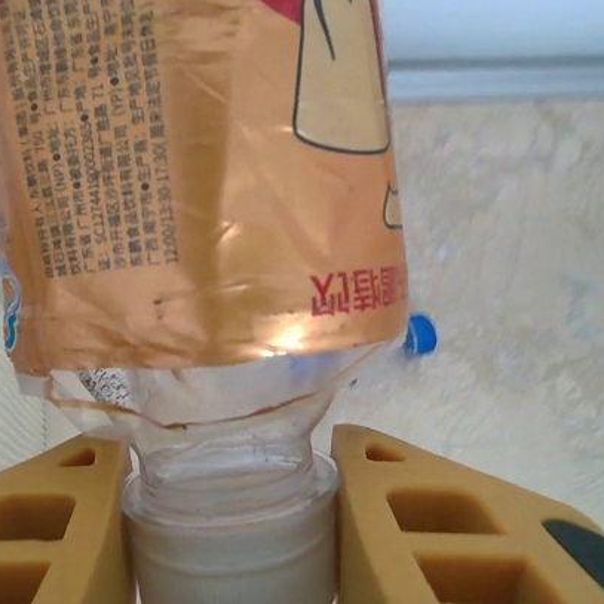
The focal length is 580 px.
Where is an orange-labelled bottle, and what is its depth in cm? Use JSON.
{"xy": [186, 144], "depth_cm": 6.2}
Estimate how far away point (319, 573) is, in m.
0.07
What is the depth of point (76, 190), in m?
0.07
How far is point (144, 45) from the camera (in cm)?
6.2
